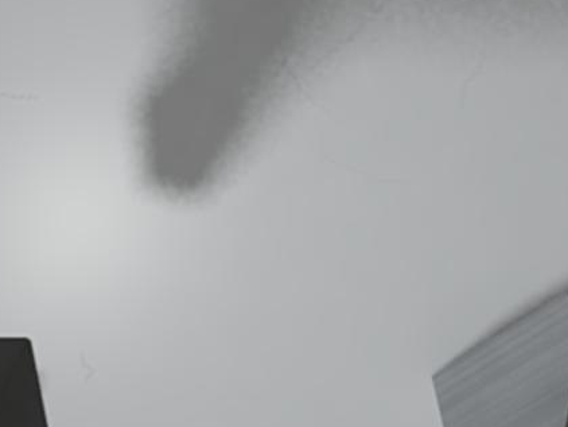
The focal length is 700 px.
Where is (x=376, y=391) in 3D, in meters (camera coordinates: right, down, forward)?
(0.024, 0.047, 0.186)

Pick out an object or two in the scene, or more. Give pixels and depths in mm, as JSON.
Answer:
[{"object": "cube", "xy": [517, 420], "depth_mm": 151}]

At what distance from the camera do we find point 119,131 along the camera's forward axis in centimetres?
15.7

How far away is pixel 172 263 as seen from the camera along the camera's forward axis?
171 millimetres

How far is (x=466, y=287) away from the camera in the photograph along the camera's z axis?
171 millimetres

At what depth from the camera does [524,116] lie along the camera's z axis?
15.1cm

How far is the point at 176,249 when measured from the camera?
0.556 ft

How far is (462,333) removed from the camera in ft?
0.579

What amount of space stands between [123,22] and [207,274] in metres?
0.062

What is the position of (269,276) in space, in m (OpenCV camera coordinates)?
(-0.003, 0.015, 0.172)

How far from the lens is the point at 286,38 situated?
146 mm

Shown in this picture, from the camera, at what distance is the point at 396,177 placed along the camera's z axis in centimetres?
15.9
